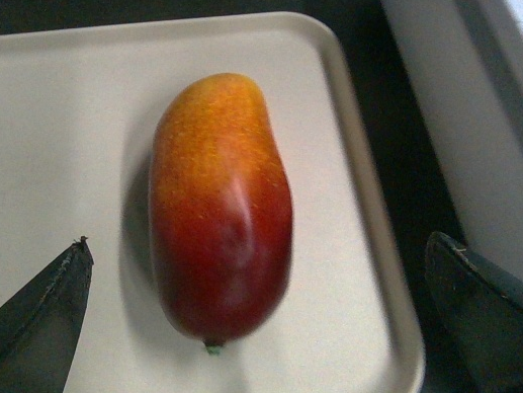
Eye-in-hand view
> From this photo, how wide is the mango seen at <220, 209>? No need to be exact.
approx. 5 centimeters
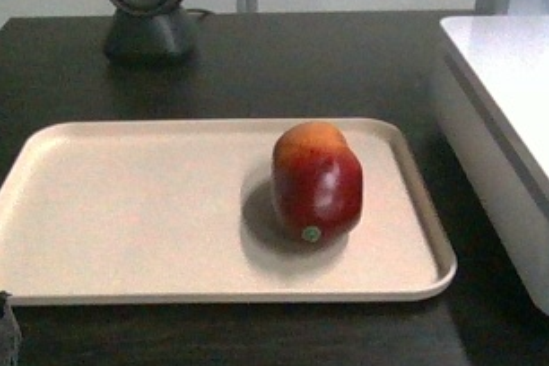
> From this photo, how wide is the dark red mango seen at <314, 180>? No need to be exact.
approx. 6 centimeters
